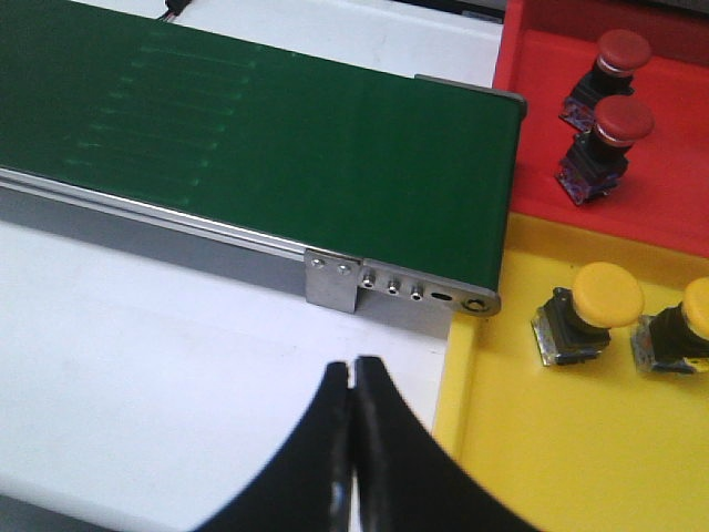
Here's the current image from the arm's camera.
When handing tools across in bottom-to-top image order, which of the yellow button at 609,299 or the red button at 626,50 passes over last?
Options: the yellow button | the red button
Answer: the red button
Is the strip of image to the left of the yellow tray at 594,446 wider than the strip to its right?
Options: no | yes
Answer: yes
If the yellow tray at 594,446 were shoved to the right across the picture, would it head toward the middle or the edge?
Options: the middle | the edge
Answer: the edge
